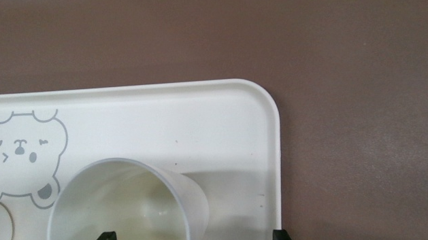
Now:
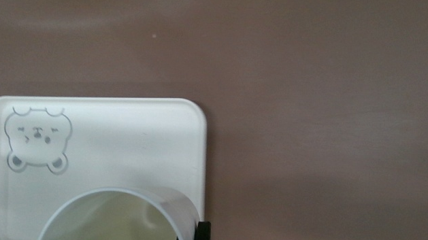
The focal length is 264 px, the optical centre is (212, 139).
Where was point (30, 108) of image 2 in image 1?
[12, 112]
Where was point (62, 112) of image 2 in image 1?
[54, 115]
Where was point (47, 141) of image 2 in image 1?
[33, 159]
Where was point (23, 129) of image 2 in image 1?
[1, 143]
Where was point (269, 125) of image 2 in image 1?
[387, 115]
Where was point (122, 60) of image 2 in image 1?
[140, 34]
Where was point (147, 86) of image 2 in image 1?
[178, 68]
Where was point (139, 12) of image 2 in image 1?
out of view
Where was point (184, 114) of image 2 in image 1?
[239, 105]
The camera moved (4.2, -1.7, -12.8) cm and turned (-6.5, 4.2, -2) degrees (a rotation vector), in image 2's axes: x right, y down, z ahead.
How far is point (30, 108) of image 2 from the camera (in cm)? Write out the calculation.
Match in image 1: (12, 112)
Lens distortion: small
With the camera's turn undone = (12, 112) rotated by (6.5, -4.2, 2) degrees = (-23, 71)
Parallax in x = -23 - 30 = -53 px
Pixels from centre = -23 - 212 = -235 px
Depth = (focal length × move right - pixels from centre × move ahead) / parallax = (264 × 4.2 - (-235) × (-12.8)) / (-53) = (1108.8 - 3008) / (-53) = -1899.2 / (-53) = 35.8 cm
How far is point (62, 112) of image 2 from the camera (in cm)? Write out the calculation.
Match in image 1: (54, 115)
Lens distortion: small
With the camera's turn undone = (54, 115) rotated by (6.5, -4.2, 2) degrees = (25, 76)
Parallax in x = 25 - 62 = -37 px
Pixels from centre = 25 - 212 = -187 px
Depth = (focal length × move right - pixels from centre × move ahead) / parallax = (264 × 4.2 - (-187) × (-12.8)) / (-37) = (1108.8 - 2393.6) / (-37) = -1284.8 / (-37) = 34.7 cm
